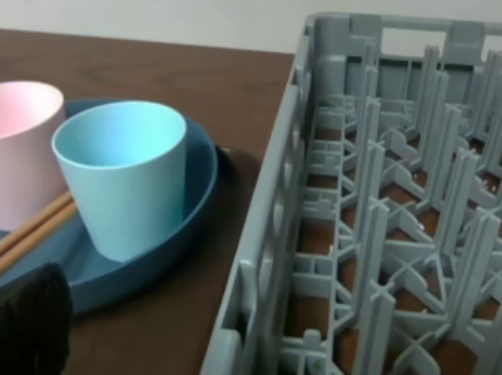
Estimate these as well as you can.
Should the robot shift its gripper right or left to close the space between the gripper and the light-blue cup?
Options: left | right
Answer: left
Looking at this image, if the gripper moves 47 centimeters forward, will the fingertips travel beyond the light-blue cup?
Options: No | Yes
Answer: Yes
